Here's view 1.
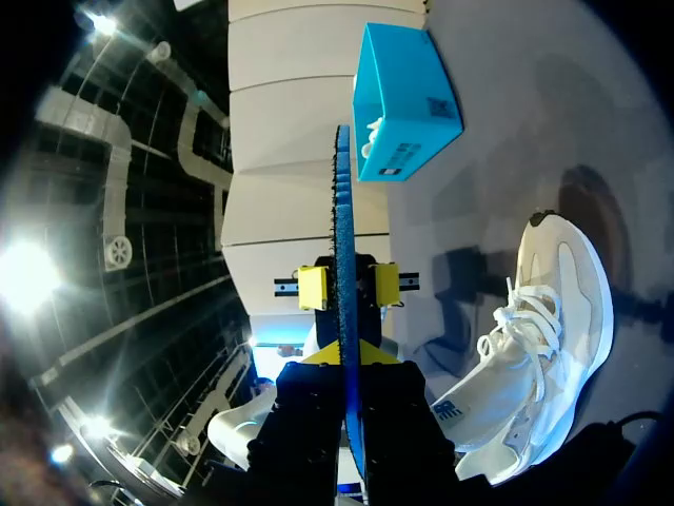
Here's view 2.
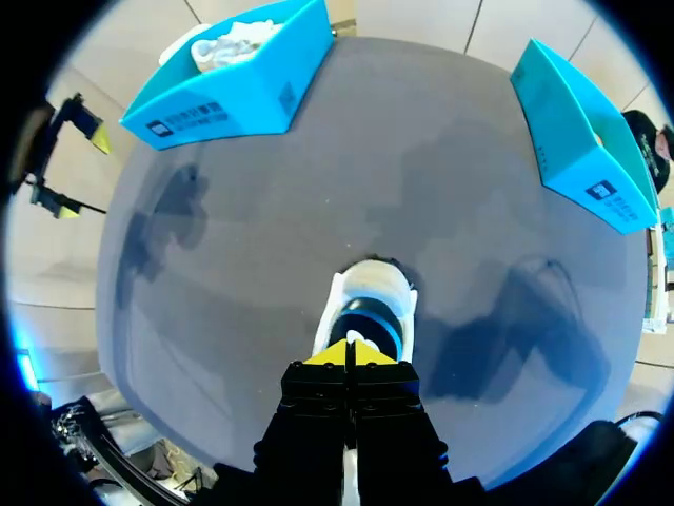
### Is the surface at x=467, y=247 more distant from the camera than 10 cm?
yep

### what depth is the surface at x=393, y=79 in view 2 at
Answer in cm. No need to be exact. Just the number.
28

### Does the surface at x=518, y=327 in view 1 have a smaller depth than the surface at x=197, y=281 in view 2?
yep

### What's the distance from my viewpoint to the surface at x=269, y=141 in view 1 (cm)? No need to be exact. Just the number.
165

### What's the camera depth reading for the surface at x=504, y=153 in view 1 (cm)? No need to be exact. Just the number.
22

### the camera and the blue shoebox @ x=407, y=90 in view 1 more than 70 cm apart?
nope

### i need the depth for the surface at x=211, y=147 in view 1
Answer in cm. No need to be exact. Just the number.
534

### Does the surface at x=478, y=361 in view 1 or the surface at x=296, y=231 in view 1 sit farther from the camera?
surface at x=296, y=231 in view 1

